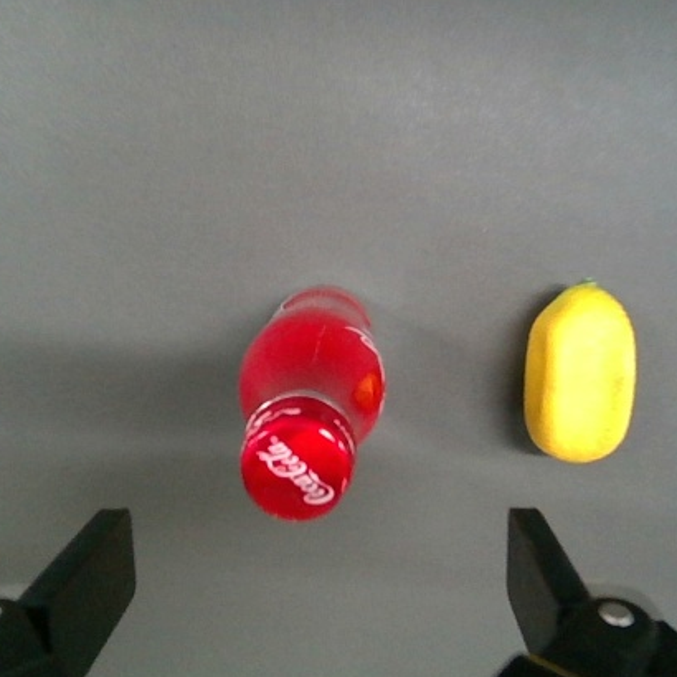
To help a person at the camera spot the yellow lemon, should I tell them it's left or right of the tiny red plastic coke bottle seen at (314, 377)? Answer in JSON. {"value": "right"}
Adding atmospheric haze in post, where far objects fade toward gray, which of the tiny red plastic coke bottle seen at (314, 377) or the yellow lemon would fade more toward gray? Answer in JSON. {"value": "the yellow lemon"}
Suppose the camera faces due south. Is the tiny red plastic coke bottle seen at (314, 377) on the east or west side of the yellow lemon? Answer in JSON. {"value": "east"}
